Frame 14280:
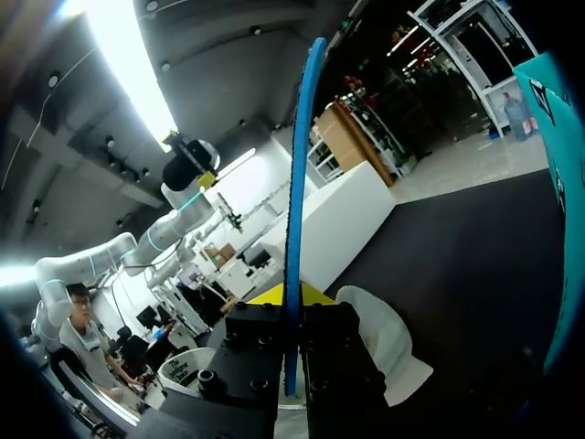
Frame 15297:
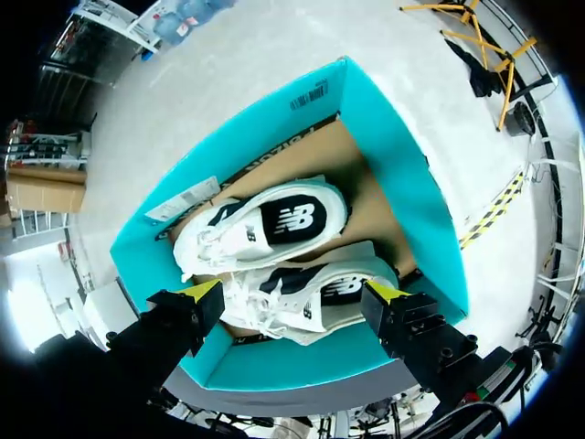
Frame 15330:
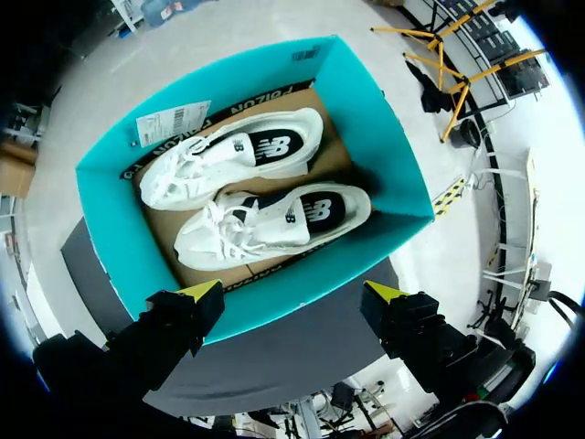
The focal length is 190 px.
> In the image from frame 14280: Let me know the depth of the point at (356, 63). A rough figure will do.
It's about 3.2 m away.
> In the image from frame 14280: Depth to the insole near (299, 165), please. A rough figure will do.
Maybe 0.1 m.
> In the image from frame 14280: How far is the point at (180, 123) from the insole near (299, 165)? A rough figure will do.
The distance is about 4.0 m.
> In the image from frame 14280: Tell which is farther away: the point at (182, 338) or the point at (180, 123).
The point at (180, 123) is more distant.
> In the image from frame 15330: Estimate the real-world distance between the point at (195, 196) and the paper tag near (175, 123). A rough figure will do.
It's about 0.1 m.
